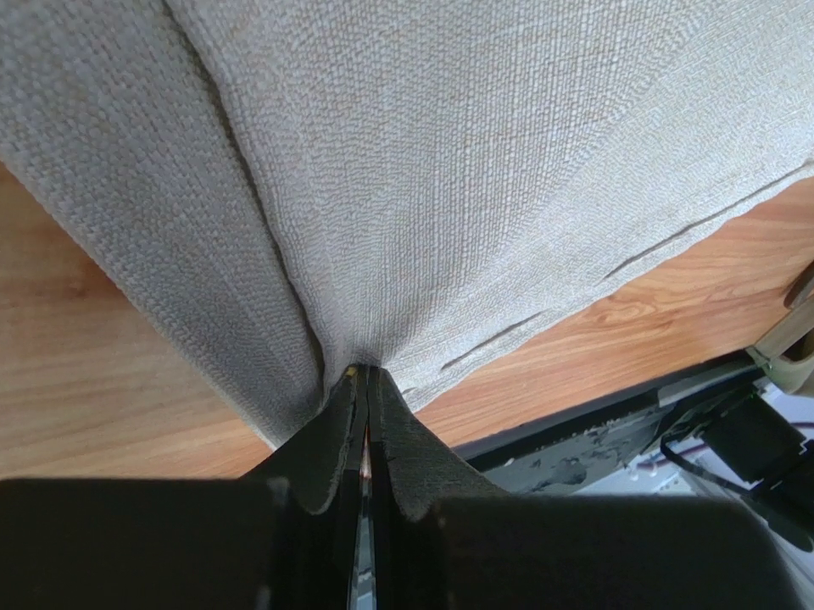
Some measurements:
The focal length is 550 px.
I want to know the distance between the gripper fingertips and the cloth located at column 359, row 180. approx. 0.063 m
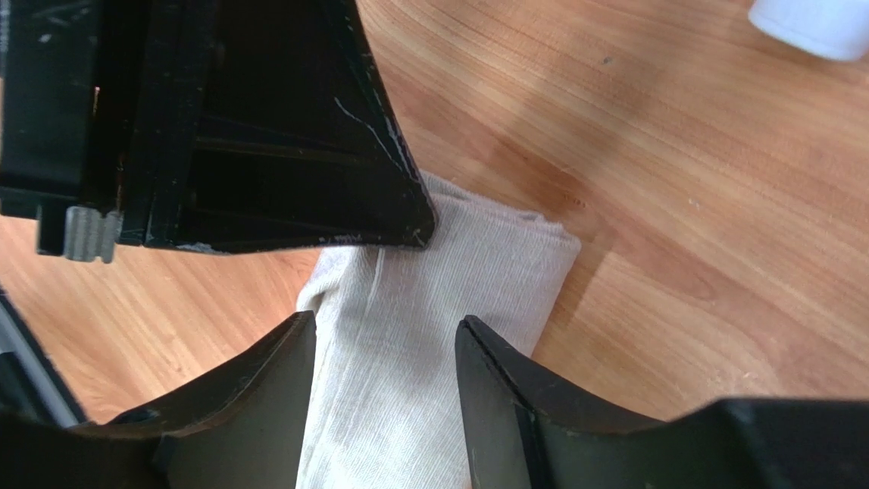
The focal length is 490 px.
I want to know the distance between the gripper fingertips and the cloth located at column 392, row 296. approx. 0.023 m
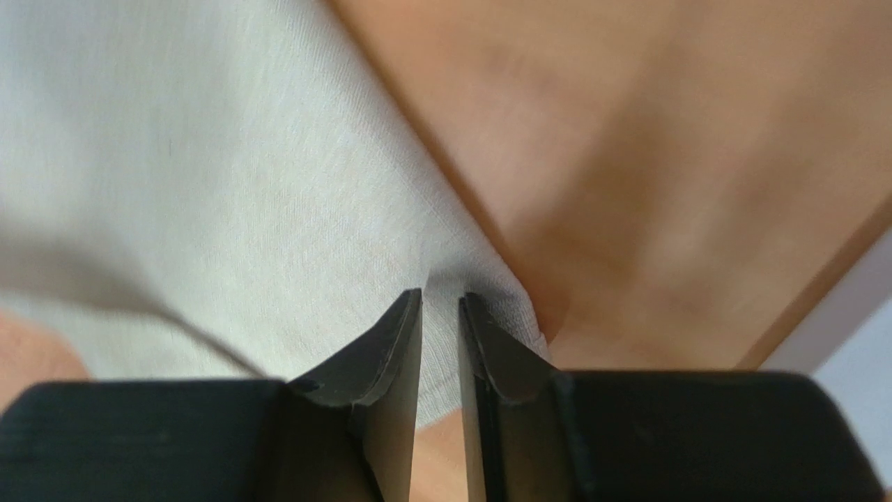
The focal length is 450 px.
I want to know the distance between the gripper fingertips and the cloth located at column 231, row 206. approx. 0.100 m
